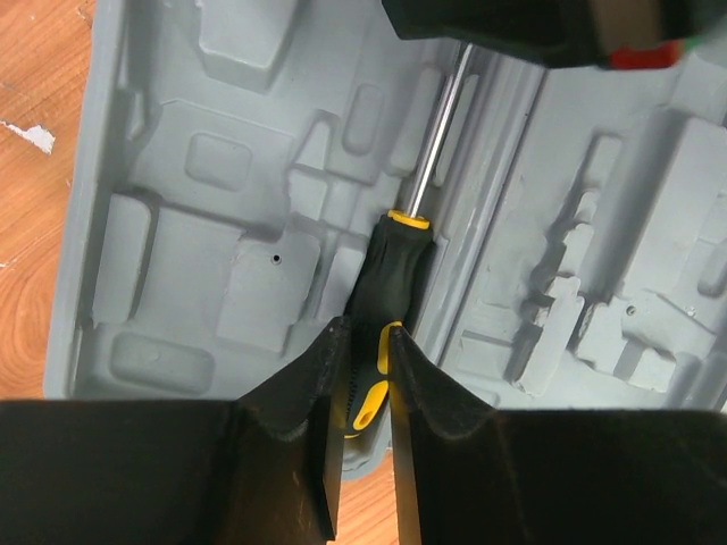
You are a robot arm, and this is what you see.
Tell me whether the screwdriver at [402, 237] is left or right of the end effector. right
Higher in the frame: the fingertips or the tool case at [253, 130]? the tool case at [253, 130]
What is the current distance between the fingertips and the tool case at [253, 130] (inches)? 3.0 inches
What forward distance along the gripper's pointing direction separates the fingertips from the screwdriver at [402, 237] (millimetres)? 16 millimetres
